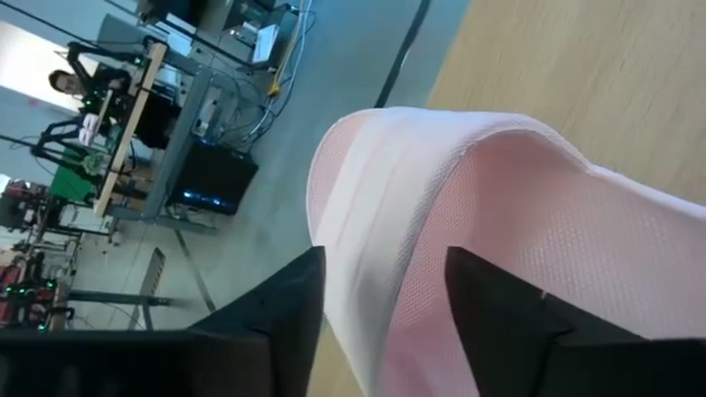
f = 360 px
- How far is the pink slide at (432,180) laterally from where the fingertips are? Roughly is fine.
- Right 0.01m
